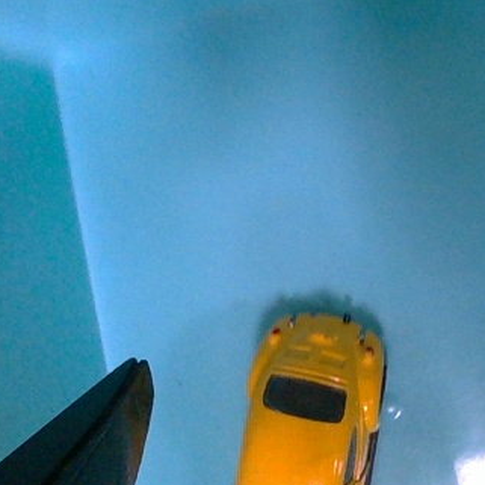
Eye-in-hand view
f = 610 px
Input: Work out how far the toy at x=304, y=452 is from the camera's viewpoint.
Output: 0.187 metres.
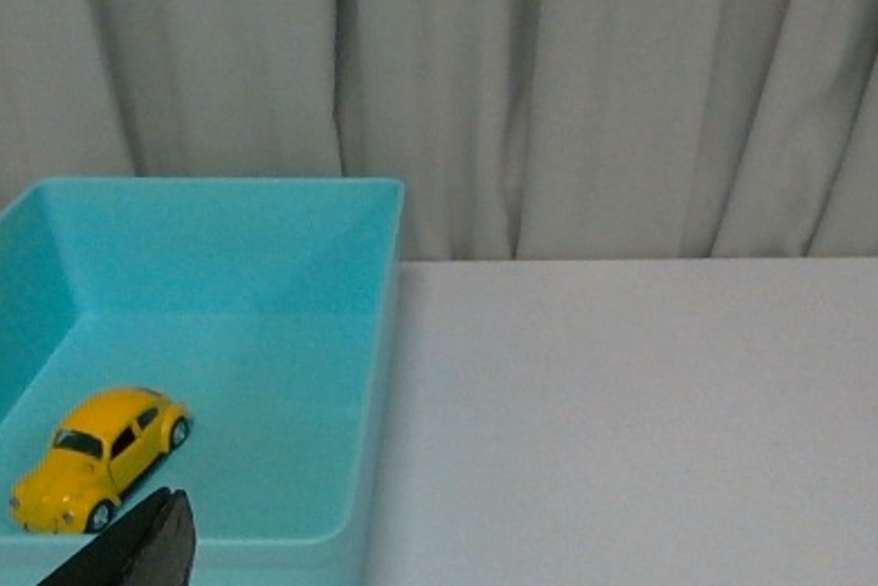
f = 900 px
Input: Work out how far the yellow beetle toy at x=102, y=456 is from the camera's viewpoint.
Output: 0.420 metres.
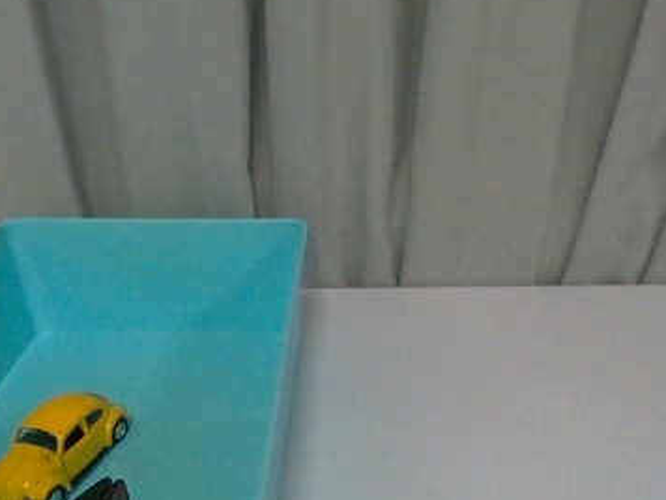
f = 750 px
Input: Work out how far the beetle at x=55, y=450 is from the camera's viewpoint.
Output: 0.421 metres.
